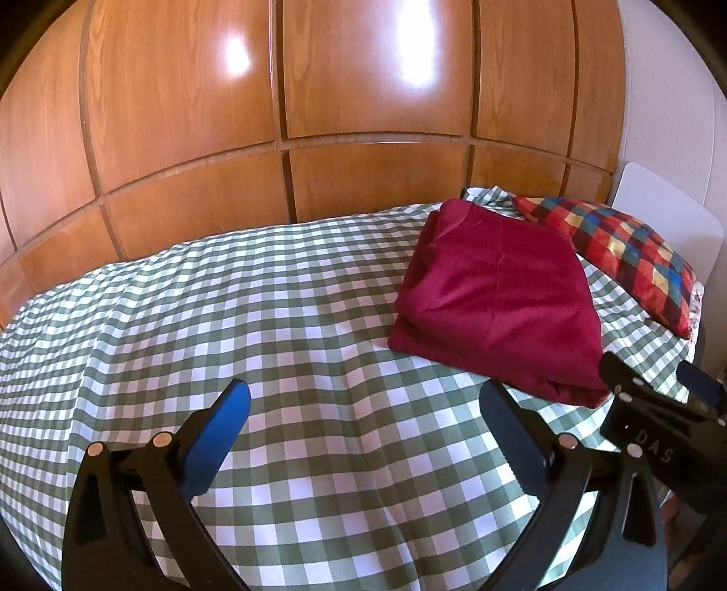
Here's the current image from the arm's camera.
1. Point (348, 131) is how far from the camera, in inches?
Point (348, 131) is at a depth of 17.2 in.
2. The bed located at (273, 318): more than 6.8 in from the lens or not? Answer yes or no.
Yes.
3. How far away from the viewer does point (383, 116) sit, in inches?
From the viewpoint of this photo, point (383, 116) is 17.1 in away.
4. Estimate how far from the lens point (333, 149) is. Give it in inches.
The estimated depth of point (333, 149) from the camera is 17.8 in.
